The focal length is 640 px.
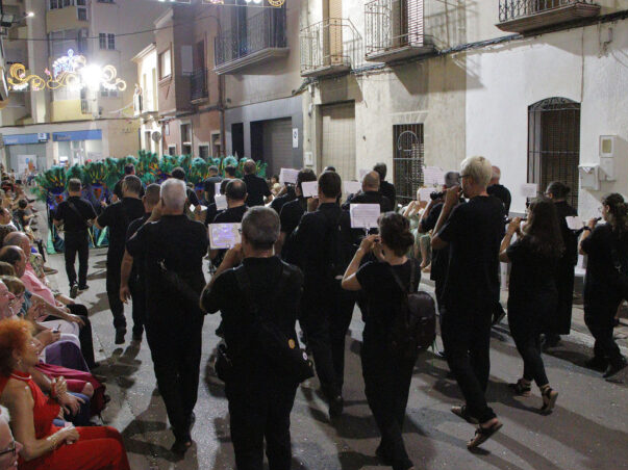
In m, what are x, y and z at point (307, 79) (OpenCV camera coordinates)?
(-0.17, -4.26, 17.53)

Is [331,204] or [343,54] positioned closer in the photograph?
[331,204]

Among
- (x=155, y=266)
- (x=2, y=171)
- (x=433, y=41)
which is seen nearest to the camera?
(x=155, y=266)

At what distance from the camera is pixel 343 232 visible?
522 cm

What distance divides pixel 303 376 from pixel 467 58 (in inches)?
391

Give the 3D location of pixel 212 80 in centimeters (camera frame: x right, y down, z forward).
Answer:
(-384, -587, 2433)

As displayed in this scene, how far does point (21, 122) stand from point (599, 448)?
4373 cm

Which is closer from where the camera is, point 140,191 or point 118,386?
point 118,386

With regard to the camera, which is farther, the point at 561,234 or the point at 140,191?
the point at 140,191

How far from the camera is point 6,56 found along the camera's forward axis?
40.3 m

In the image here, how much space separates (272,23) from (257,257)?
1707 cm

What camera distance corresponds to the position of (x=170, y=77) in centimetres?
2803

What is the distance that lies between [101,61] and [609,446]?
38.1 metres

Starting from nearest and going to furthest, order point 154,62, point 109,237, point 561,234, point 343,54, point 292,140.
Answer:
point 561,234 < point 109,237 < point 343,54 < point 292,140 < point 154,62

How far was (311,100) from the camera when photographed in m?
17.5

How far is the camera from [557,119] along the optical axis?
1015cm

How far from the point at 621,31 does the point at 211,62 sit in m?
18.1

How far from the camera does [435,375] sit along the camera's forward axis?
588 cm

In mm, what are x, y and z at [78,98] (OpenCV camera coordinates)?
(-14675, -8541, 39970)

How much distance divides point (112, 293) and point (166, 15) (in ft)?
75.7

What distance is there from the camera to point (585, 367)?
605 cm

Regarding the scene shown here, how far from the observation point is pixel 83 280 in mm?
9675

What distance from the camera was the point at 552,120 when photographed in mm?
10264
